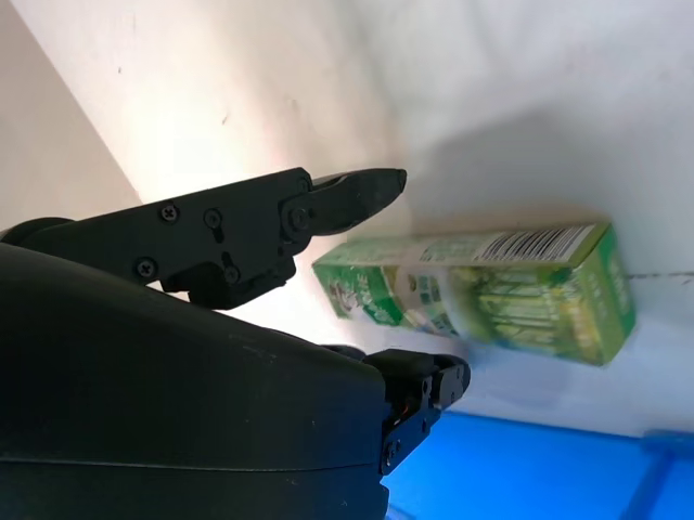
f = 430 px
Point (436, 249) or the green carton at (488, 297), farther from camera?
Point (436, 249) sits farther back.

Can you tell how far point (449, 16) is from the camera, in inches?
Estimated at 5.1 inches.

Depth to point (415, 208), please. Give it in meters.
Looks like 0.186 meters.

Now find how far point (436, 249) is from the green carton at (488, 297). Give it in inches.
Straight line: 1.4 inches.

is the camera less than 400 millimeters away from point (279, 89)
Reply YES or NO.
YES

